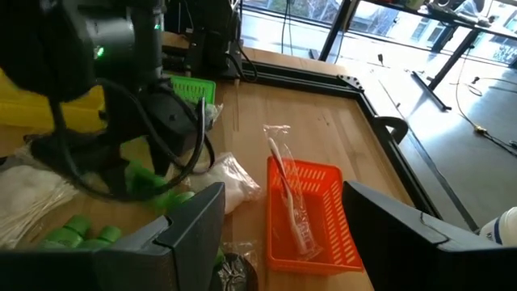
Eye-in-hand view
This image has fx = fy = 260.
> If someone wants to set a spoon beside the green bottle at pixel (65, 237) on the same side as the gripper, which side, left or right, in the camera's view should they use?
right
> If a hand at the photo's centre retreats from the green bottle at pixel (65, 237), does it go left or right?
right
